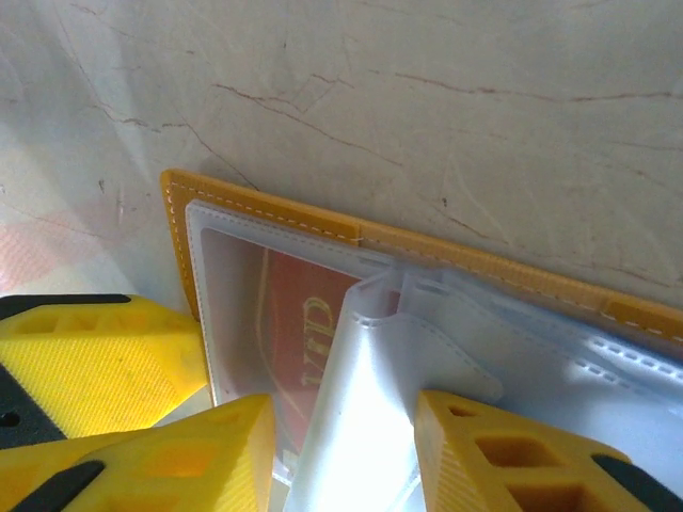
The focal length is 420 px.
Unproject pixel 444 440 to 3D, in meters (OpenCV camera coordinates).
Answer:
(0.018, 0.030, 0.070)

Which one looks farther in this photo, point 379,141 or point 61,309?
point 61,309

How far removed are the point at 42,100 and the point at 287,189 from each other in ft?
0.34

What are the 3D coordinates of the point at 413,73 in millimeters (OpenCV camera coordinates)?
(13, -31, 70)

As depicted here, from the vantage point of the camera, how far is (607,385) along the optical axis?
6.5 centimetres

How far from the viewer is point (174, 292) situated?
0.14m

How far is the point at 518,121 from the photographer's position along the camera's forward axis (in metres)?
0.06

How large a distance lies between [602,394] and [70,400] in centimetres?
13.7

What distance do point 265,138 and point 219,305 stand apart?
0.05m

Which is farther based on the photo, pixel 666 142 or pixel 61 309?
pixel 61 309

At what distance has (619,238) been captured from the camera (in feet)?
0.21

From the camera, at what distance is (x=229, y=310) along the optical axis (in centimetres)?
11.2

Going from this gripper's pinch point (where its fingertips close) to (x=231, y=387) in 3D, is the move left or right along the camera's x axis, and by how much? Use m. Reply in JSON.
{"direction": "left", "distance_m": 0.035}

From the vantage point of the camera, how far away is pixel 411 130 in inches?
2.92

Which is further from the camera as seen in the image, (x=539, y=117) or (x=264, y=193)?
(x=264, y=193)

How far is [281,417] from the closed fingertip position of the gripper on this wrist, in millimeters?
36

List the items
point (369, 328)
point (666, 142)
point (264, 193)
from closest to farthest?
point (666, 142) → point (369, 328) → point (264, 193)

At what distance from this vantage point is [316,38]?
77mm

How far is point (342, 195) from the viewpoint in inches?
3.47

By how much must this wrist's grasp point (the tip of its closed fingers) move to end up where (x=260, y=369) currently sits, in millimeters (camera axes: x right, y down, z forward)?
(-23, -4, 24)

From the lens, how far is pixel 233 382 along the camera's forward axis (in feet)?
0.43

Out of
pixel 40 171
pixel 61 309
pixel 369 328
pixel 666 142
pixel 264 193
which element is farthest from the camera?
pixel 40 171

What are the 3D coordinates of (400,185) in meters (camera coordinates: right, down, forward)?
(0.012, -0.014, 0.080)

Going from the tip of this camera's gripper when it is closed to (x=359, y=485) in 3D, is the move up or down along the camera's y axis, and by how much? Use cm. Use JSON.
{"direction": "down", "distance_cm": 1.9}

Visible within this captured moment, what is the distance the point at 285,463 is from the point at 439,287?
8.9cm

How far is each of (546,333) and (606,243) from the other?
0.02 metres

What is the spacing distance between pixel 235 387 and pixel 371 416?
0.06 meters
